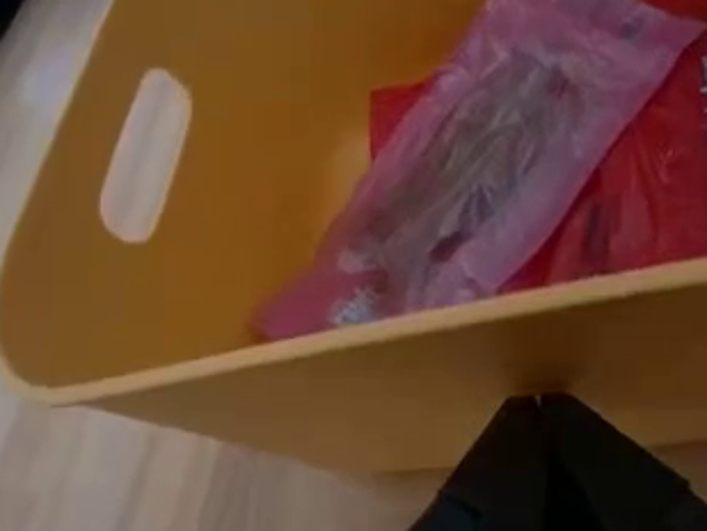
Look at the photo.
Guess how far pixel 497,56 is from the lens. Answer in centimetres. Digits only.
18

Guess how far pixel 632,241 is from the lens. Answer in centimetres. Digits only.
14

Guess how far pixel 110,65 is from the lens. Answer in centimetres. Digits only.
18

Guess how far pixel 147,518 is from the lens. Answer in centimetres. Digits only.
20

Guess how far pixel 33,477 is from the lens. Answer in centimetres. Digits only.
24

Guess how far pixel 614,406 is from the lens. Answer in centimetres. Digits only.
11

